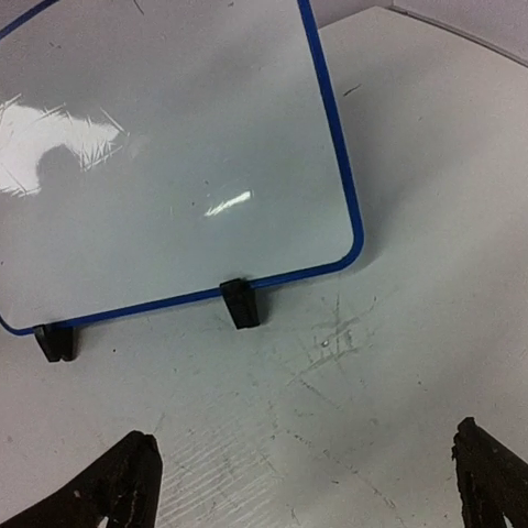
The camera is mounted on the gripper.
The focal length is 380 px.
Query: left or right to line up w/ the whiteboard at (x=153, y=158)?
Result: left
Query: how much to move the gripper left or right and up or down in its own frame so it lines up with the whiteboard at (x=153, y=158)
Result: 8.6 cm to the left, 5.3 cm up
